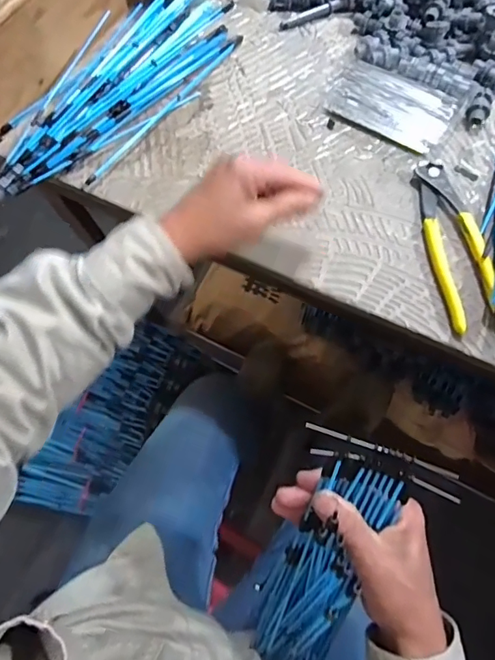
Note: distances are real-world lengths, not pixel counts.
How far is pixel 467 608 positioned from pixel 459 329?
940 mm

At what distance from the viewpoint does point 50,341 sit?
0.307m

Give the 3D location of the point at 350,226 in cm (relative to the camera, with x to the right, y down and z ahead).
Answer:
(9.5, -9.8, 42.2)

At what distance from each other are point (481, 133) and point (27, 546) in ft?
3.545

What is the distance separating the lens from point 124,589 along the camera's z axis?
49.3 centimetres

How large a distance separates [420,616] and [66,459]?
32.01 inches

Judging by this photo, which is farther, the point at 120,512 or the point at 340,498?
the point at 120,512

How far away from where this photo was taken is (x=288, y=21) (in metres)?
0.505

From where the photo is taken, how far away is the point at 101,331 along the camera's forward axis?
0.326 meters

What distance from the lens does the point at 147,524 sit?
531mm

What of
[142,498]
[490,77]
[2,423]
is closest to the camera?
[2,423]

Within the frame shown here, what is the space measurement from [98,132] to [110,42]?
10.5 centimetres

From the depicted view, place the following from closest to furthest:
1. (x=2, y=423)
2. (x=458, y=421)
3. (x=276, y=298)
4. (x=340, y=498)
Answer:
1. (x=2, y=423)
2. (x=340, y=498)
3. (x=458, y=421)
4. (x=276, y=298)

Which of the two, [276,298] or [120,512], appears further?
[276,298]

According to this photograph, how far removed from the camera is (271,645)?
0.471 m

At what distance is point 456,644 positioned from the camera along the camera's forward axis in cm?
34.1

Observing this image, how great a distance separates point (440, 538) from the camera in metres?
1.123

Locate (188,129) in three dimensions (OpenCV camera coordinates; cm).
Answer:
(-6.2, -21.3, 46.9)

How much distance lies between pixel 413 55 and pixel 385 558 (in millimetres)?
470

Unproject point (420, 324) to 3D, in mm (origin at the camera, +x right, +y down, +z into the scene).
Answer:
(143, -7, 385)

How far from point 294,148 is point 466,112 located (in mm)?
178

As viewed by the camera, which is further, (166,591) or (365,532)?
(166,591)

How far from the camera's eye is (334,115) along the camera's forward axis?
462mm
